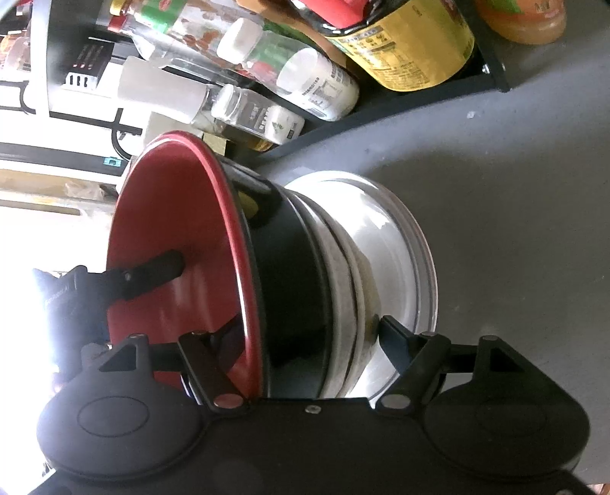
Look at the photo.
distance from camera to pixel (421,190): 216 mm
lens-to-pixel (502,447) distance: 34 mm
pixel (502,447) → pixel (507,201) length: 184 mm
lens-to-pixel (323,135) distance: 289 mm
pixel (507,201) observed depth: 167 mm
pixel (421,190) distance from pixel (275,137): 182 mm
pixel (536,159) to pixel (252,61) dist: 240 mm
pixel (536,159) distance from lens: 150 mm
